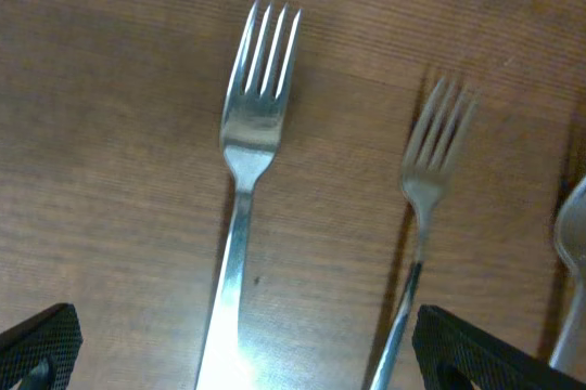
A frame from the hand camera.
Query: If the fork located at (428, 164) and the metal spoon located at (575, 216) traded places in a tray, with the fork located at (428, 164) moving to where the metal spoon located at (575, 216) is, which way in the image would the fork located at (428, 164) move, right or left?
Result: Right
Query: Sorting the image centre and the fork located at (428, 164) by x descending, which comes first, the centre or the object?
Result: The object
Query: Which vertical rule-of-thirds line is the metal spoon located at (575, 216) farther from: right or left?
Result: Left
